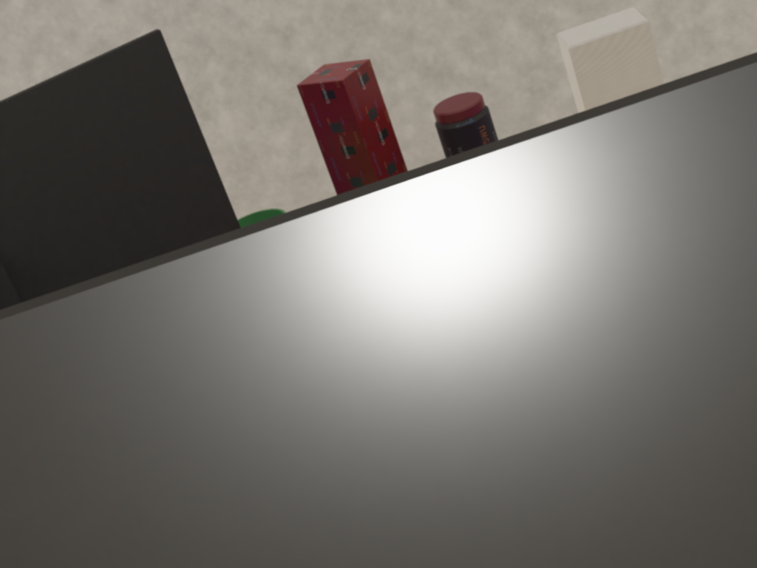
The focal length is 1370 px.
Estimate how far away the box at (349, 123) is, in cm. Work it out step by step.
Actual span ≈ 9.8 cm
Opposite edges: (315, 135), (387, 110)
Span in the image = √((387 - 315)² + (135 - 110)²) = 76 px
Depth = focal length × actual span / span in the image = 1370 × 9.8 / 76 = 176.7 cm
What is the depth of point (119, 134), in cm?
133.8
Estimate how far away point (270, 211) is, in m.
1.755
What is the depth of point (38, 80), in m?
4.125
